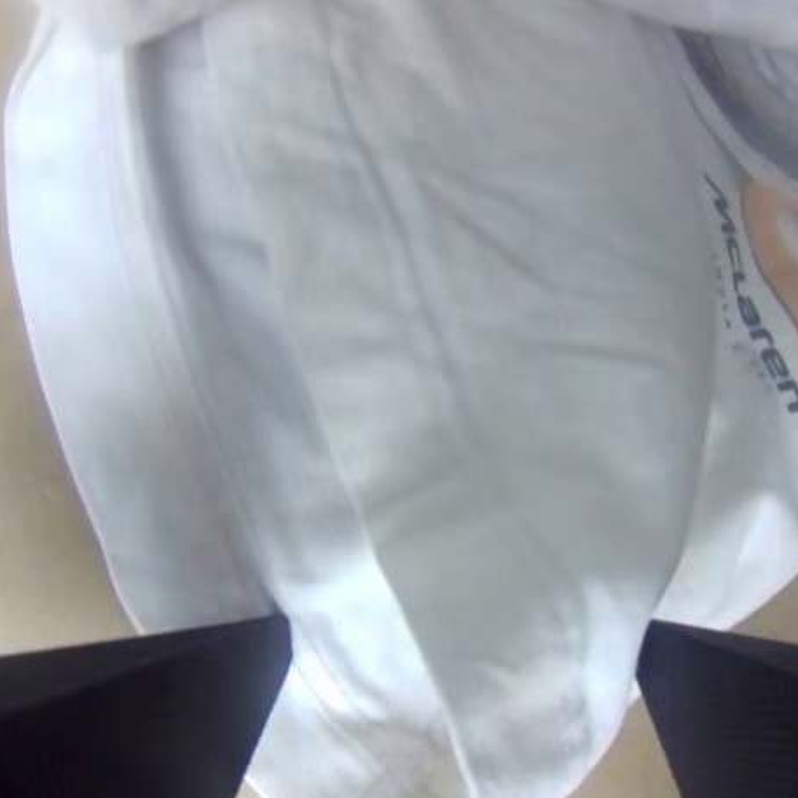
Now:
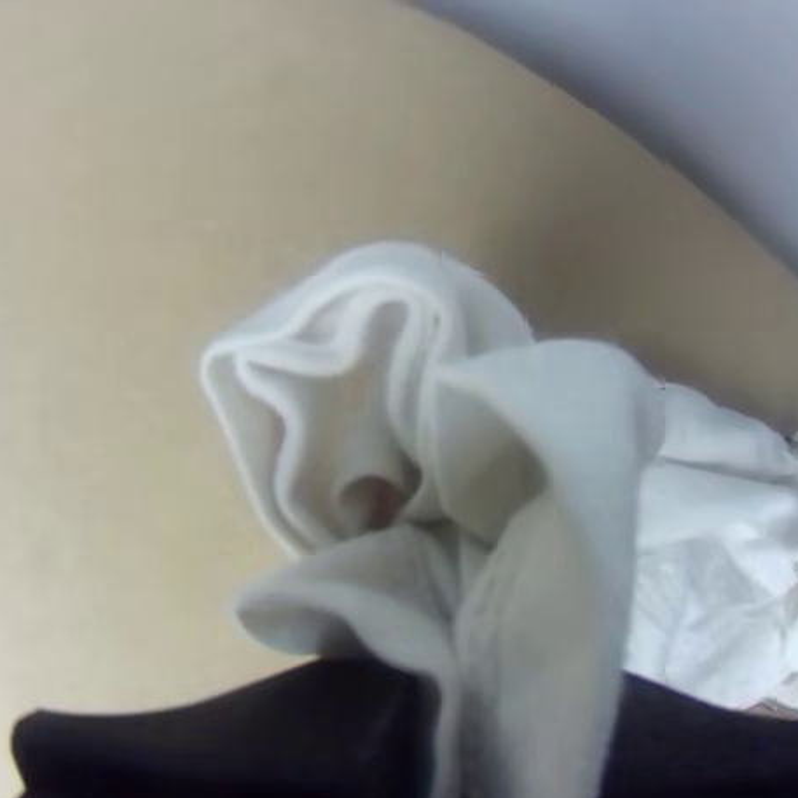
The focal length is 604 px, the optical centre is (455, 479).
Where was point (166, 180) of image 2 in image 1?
out of view
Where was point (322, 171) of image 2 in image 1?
out of view
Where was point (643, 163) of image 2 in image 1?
out of view
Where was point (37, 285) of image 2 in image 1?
out of view
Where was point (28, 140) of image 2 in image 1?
out of view
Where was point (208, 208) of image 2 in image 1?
out of view
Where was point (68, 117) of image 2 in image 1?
out of view
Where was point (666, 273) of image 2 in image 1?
out of view
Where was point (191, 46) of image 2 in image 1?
out of view
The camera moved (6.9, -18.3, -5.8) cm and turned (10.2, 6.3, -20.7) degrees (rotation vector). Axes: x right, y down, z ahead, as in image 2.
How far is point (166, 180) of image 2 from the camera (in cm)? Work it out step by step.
Same point in image 1: out of view, so can't triangulate
Depth by eye ≈ 16.4 cm
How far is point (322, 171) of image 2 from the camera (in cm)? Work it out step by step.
Same point in image 1: out of view, so can't triangulate
Depth by eye ≈ 19.5 cm
